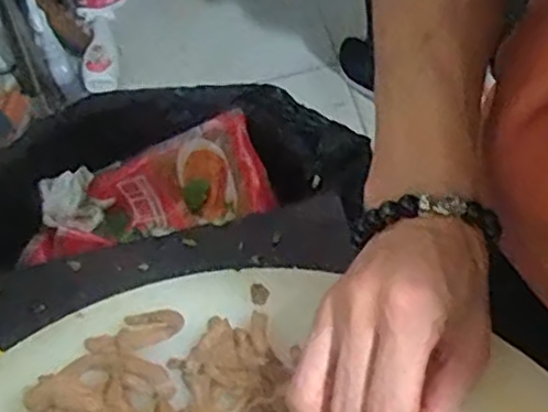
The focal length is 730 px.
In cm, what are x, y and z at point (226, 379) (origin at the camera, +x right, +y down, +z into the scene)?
(-2.4, 8.8, 37.3)

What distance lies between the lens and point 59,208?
91.7cm

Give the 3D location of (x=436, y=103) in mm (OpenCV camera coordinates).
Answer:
(84, -53, 373)

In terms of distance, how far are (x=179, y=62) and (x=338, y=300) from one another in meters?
1.533

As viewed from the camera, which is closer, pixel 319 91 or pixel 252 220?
pixel 252 220

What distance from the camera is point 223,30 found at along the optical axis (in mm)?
1826

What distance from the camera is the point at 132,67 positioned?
179.3 cm

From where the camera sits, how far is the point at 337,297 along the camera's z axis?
0.336 m

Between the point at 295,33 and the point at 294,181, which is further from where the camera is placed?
the point at 295,33

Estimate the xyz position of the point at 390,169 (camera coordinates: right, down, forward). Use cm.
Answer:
(6.1, -1.9, 38.0)

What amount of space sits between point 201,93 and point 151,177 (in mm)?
125

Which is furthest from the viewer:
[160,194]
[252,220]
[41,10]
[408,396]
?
[41,10]

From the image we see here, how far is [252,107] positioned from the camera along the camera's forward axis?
2.935 ft

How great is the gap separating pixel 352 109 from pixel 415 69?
1272 mm

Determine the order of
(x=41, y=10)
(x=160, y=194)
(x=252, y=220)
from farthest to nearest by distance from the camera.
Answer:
(x=41, y=10)
(x=160, y=194)
(x=252, y=220)

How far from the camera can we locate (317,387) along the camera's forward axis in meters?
0.326

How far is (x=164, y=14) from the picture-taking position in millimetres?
1852

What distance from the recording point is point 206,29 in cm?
183.5

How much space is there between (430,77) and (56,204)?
25.52 inches

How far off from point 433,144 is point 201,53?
149.7 centimetres

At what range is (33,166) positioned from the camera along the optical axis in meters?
0.898

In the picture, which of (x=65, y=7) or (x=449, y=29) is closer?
(x=449, y=29)

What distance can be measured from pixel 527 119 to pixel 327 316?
15.0 cm
